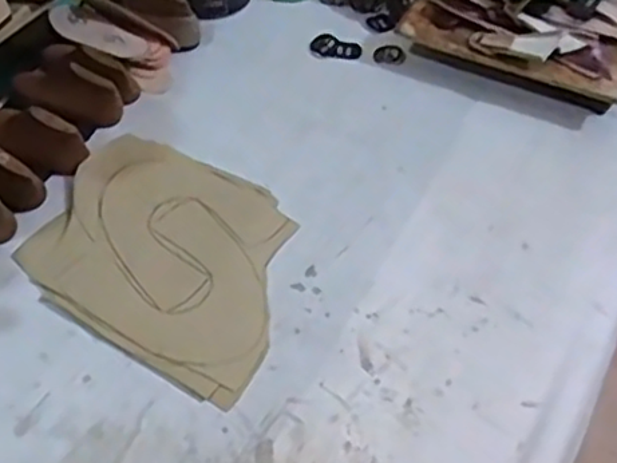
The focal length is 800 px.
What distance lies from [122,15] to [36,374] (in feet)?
1.516

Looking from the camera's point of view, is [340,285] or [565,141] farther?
[565,141]

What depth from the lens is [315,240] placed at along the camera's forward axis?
2.539 ft

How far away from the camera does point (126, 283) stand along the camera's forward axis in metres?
0.724

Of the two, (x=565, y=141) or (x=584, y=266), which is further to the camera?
(x=565, y=141)

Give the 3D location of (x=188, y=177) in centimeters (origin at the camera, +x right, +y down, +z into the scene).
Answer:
(-12.2, -5.5, 80.4)

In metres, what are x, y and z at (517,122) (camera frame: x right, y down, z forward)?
(0.231, -0.121, 0.896)

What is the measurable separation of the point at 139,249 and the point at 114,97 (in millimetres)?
198

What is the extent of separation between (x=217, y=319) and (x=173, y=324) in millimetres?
40

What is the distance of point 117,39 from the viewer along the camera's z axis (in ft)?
3.027

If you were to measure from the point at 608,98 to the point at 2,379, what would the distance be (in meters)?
0.672

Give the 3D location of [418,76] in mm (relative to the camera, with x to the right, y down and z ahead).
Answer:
(129, -182, 943)

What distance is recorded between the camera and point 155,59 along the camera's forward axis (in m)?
0.908

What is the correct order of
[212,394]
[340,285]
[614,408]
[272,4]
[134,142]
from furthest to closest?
[614,408] > [272,4] > [134,142] > [340,285] > [212,394]

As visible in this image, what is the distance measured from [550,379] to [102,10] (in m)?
0.647

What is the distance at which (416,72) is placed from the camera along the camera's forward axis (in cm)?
94.5

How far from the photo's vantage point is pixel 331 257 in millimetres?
764

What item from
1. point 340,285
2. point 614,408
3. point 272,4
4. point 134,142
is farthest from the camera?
point 614,408

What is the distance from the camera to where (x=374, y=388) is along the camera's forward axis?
2.233ft

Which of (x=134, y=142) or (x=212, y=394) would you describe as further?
(x=134, y=142)

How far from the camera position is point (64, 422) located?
2.112 feet

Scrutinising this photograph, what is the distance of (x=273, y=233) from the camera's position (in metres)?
0.771

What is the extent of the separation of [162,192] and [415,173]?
26.1cm
